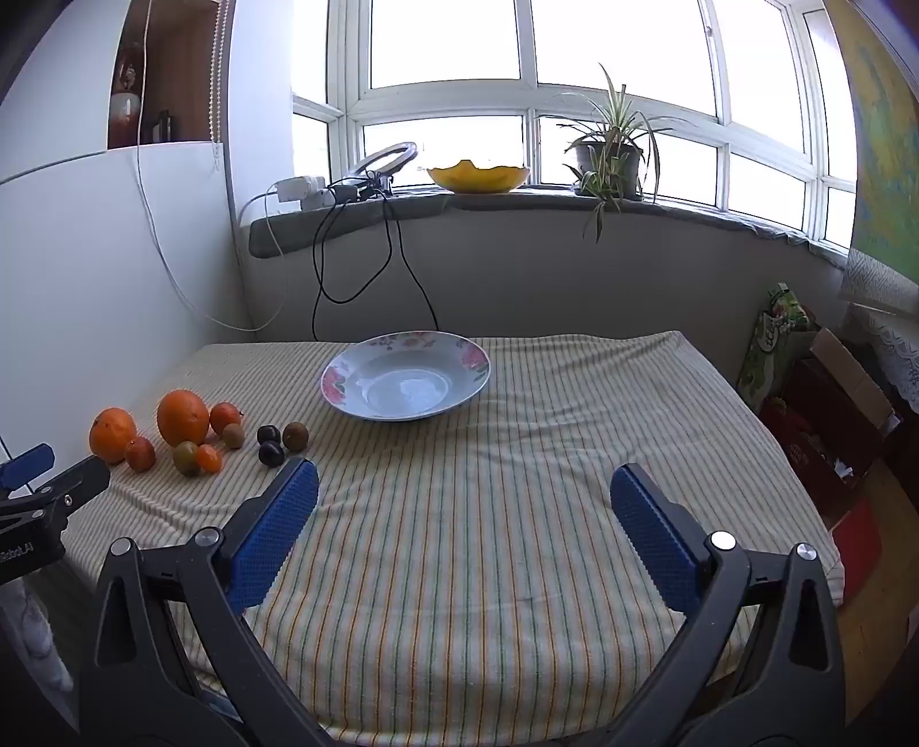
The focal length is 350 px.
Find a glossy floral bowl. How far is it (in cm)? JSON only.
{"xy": [403, 374], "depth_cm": 40.1}
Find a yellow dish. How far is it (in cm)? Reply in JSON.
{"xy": [464, 180], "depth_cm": 55.8}
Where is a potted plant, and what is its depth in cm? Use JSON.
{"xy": [607, 151], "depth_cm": 47.3}
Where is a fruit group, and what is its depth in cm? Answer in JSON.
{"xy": [183, 418], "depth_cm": 27.1}
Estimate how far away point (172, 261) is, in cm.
44.4
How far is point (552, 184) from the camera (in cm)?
123.9
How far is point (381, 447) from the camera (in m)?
0.307
